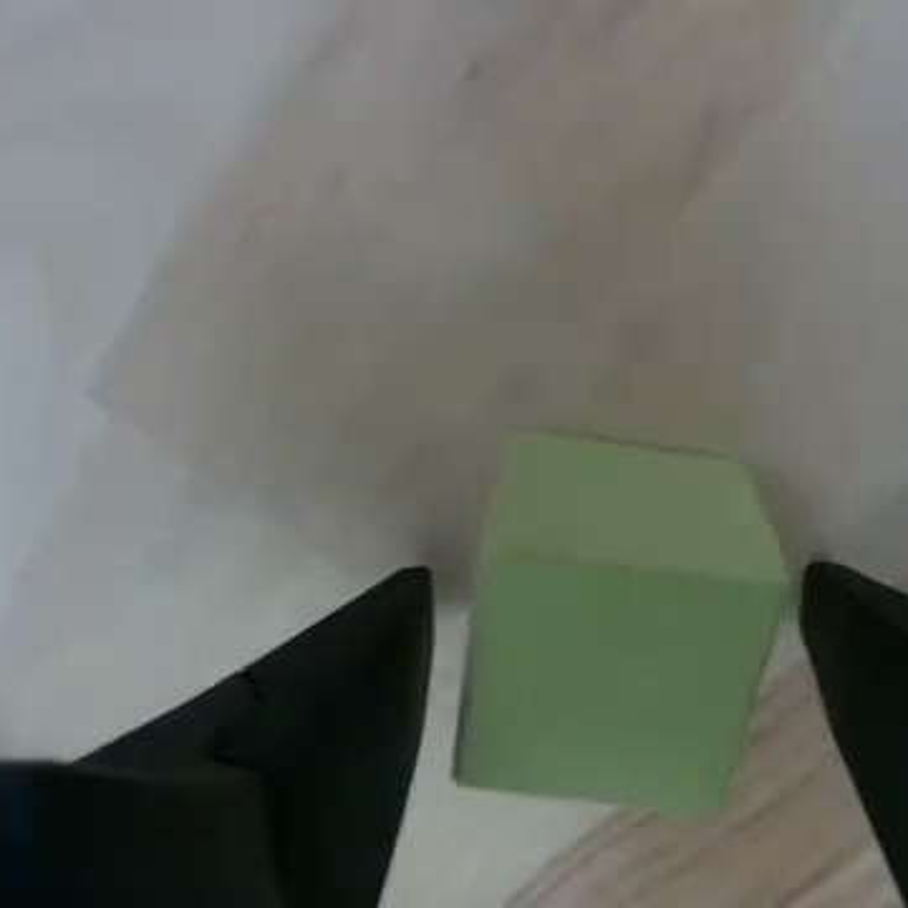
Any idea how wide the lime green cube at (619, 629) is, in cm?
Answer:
Somewhere near 3.2cm.
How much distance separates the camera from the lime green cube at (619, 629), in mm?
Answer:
That's 86mm.
